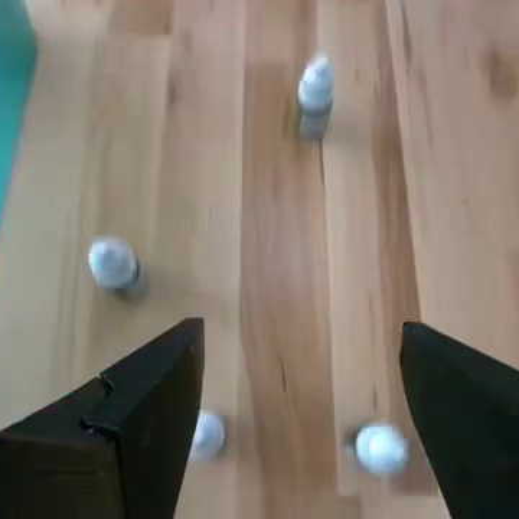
The real-world width of the bottle located at (315, 87) is close to 17 millimeters.
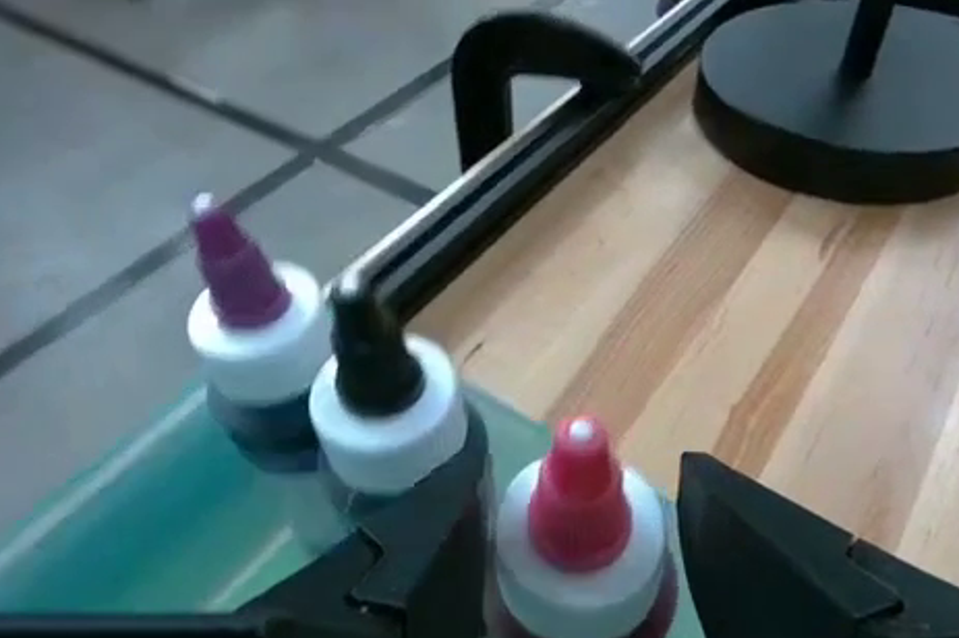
The real-world width of the cap located at (578, 520) is close to 12 millimeters.
